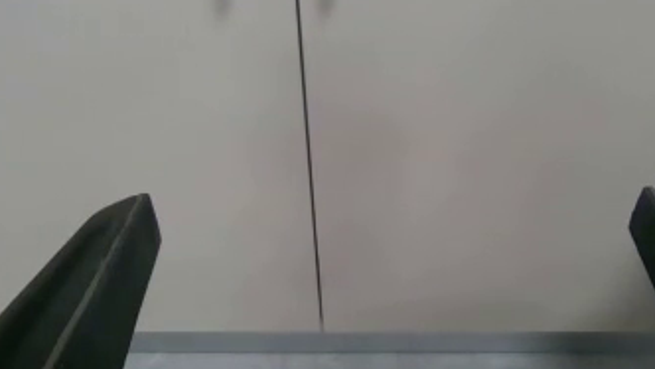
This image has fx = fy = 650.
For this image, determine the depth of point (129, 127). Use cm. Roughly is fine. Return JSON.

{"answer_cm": 62}

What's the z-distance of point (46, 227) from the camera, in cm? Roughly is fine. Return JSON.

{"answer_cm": 70}

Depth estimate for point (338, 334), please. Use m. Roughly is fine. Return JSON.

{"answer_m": 0.90}

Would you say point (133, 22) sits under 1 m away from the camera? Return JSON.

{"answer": true}

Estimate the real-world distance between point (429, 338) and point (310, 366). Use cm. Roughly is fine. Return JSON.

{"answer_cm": 18}

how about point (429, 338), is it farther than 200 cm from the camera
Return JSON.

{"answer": false}

